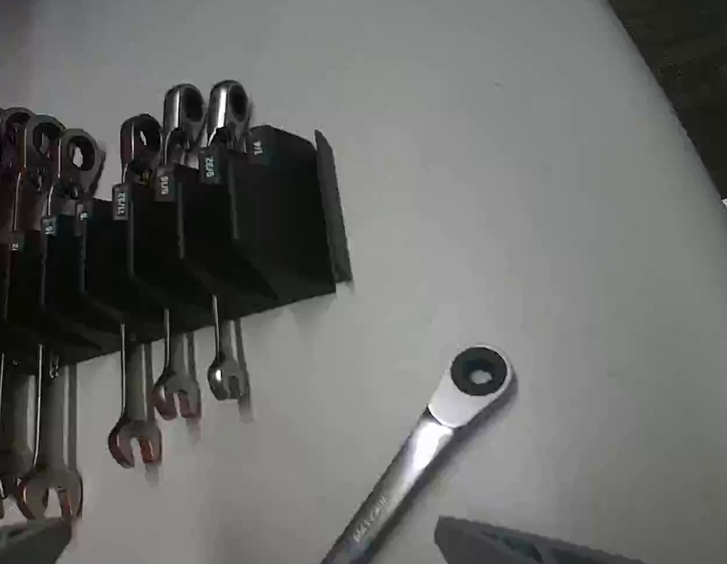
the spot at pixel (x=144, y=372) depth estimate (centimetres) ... 19.3
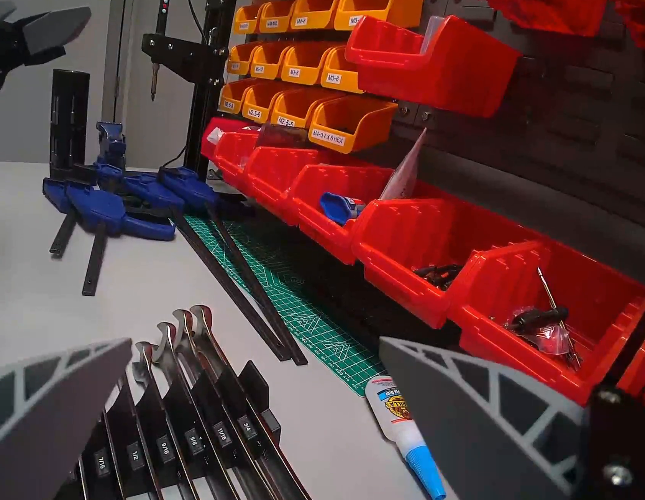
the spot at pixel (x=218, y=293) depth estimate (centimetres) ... 41.7
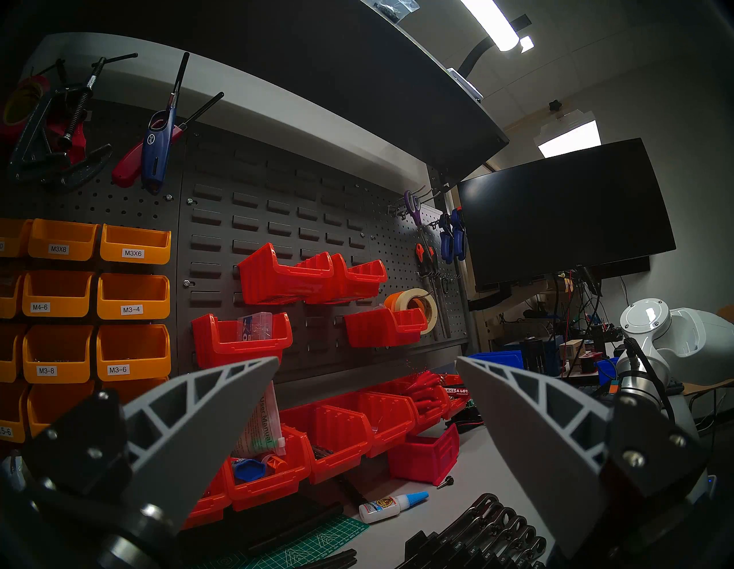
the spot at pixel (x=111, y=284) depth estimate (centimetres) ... 32.3
